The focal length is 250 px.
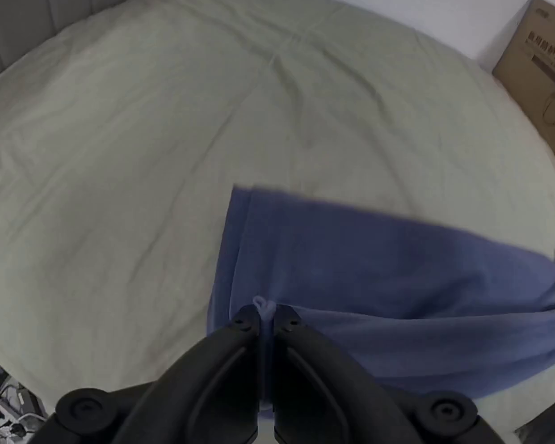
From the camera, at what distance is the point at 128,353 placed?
0.12m

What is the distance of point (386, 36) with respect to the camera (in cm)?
51.8

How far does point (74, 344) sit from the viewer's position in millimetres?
117

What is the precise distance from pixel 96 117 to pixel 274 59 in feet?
0.83

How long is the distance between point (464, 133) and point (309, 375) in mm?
434

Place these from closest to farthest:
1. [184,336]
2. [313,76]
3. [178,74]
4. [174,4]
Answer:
[184,336] → [178,74] → [313,76] → [174,4]

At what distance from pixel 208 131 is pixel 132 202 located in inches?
3.90

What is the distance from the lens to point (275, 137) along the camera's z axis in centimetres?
23.2

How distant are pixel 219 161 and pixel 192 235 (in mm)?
72

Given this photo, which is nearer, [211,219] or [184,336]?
[184,336]

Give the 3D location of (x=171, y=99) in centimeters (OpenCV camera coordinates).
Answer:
(-11.6, -13.2, 23.9)

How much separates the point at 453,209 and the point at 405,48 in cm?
52.7

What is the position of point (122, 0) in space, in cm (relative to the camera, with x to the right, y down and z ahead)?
(-47.4, -66.7, 47.1)

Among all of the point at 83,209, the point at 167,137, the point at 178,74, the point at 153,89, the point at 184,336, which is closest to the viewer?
the point at 184,336

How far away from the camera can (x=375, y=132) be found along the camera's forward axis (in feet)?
0.88

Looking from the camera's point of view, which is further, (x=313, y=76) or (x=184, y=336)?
(x=313, y=76)

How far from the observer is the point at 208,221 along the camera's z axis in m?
0.18

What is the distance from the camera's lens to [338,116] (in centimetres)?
26.9

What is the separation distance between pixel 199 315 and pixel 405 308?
145 mm

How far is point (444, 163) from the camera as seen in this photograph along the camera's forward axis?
0.880 ft

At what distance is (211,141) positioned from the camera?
21.8 cm

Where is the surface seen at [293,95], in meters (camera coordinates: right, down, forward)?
(0.020, -0.149, 0.275)
